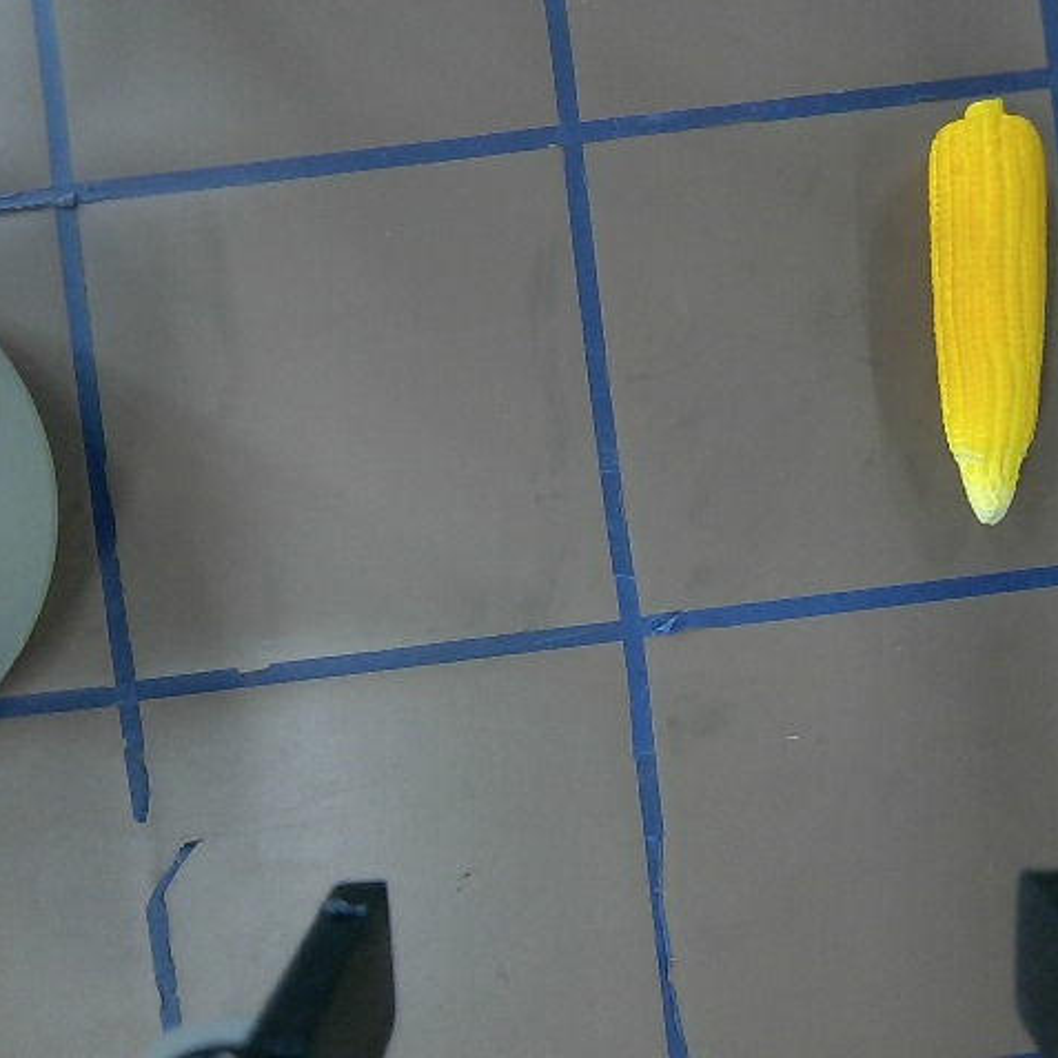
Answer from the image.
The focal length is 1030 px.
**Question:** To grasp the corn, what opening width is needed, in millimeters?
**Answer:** 46 millimetres

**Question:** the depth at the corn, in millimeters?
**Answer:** 447 millimetres

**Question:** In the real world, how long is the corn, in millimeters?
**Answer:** 189 millimetres

